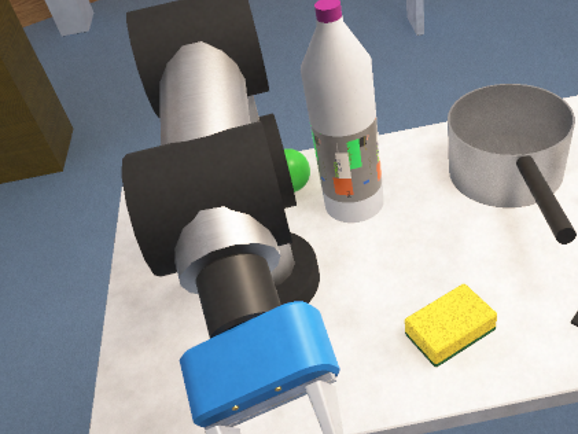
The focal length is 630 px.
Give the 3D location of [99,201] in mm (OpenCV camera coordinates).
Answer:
(-727, -61, 2465)

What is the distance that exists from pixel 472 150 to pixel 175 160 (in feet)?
1.550

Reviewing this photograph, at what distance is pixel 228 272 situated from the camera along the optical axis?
1.550 ft

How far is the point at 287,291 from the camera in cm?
78.5

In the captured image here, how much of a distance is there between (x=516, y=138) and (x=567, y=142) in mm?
151

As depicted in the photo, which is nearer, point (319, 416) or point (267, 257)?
point (319, 416)

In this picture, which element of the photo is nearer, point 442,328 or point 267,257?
point 267,257

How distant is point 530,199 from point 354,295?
0.284 m

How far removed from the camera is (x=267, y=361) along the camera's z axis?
43.6cm

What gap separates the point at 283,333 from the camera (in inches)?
17.27

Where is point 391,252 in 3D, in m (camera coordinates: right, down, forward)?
(0.140, 0.047, 0.849)

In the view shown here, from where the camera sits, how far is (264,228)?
0.497 m

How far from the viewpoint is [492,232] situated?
2.763ft

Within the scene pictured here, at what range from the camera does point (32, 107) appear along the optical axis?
8.086ft

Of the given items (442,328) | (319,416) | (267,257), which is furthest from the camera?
(442,328)

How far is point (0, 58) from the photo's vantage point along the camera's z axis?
7.500ft

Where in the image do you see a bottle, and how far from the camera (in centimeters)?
[342,117], 77.6 centimeters

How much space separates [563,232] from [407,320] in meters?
0.199
